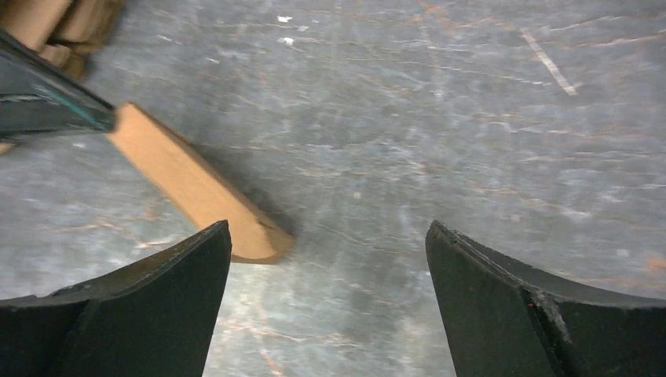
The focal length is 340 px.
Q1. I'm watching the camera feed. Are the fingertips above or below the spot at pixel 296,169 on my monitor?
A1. below

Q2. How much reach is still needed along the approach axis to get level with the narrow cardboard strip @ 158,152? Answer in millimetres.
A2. 69

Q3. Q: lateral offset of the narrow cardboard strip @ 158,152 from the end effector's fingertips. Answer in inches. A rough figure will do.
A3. left: 4

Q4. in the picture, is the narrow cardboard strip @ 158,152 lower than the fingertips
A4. no

